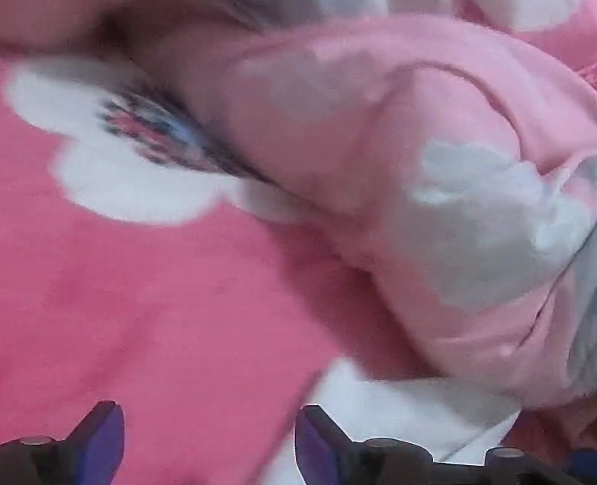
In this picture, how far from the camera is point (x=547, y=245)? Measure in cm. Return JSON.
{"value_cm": 23.6}
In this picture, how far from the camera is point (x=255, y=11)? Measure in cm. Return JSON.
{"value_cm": 32.4}
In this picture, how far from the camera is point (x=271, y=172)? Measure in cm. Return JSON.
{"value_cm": 33.7}
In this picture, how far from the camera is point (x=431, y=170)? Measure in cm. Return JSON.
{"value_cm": 24.2}
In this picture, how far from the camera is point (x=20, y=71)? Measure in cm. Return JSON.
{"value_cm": 30.9}
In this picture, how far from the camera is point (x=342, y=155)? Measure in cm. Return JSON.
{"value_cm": 29.1}
